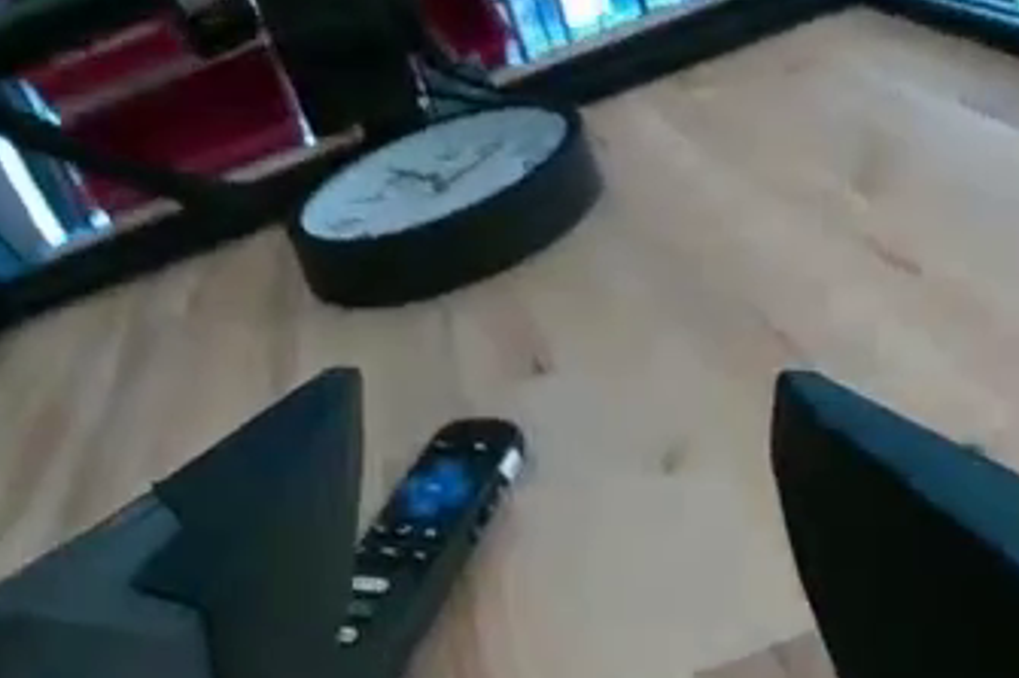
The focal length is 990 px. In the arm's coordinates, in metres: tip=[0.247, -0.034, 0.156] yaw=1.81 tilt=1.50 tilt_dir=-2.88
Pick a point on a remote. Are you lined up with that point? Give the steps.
Remote: at (421, 521)
Spot straight below the gripper: below the picture
Gap right in the picture ≈ -0.091 m
Gap up in the picture ≈ 0.189 m
Picture right, in the arm's axes = (cos(yaw), sin(yaw)) = (cos(1.81), sin(1.81)) = (-0.237, 0.972)
Picture up, in the arm's axes = (-sin(yaw), cos(yaw)) = (-0.972, -0.237)
Move = gap right × picture right + gap up × picture up = -0.091 × (-0.237, 0.972) + 0.189 × (-0.972, -0.237) = (-0.162, -0.133) m
Goal = tip + move = (0.247, -0.034) + (-0.162, -0.133) = (0.085, -0.167) m
Length of the move = √((-0.162)² + (-0.133)²) = 0.210 m
Lined up (within 0.02 m)? 0.210 ≥ 0.02, so no
